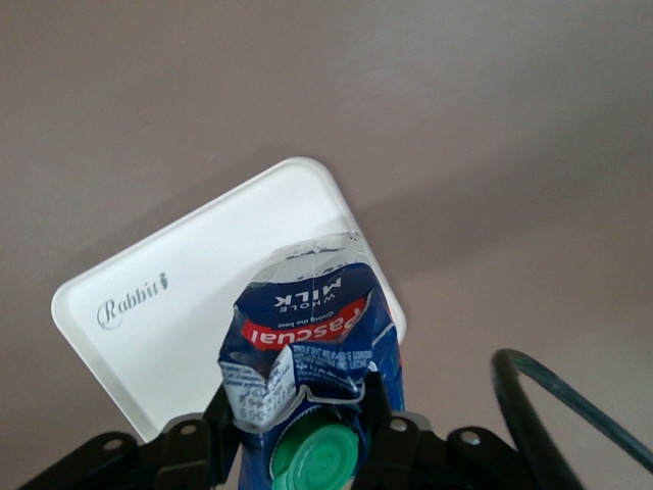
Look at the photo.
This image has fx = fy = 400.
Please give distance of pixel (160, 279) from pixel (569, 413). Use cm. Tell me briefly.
Roughly 45.9 cm in a straight line.
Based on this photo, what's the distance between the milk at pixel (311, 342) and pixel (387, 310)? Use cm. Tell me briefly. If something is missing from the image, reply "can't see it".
Roughly 3.8 cm in a straight line.
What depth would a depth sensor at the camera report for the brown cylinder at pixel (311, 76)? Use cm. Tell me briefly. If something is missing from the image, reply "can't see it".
can't see it
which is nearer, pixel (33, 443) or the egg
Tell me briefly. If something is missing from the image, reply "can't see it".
can't see it
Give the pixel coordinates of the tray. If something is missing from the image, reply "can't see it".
(173, 327)
